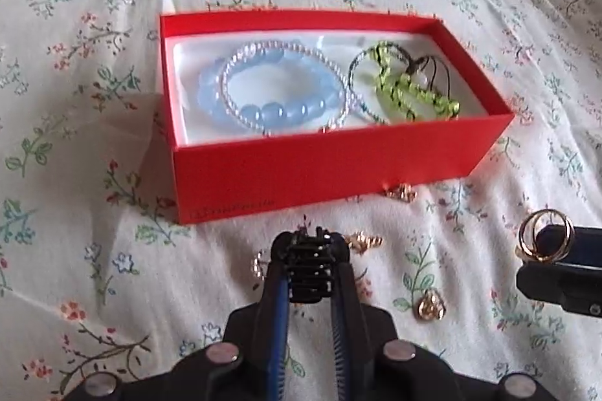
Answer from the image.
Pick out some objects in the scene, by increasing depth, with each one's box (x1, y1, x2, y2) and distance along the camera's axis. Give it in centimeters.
- red box: [160, 10, 514, 224], 16.6 cm
- small gold earring: [416, 288, 447, 321], 18.6 cm
- light blue bead bracelet: [197, 40, 350, 136], 19.6 cm

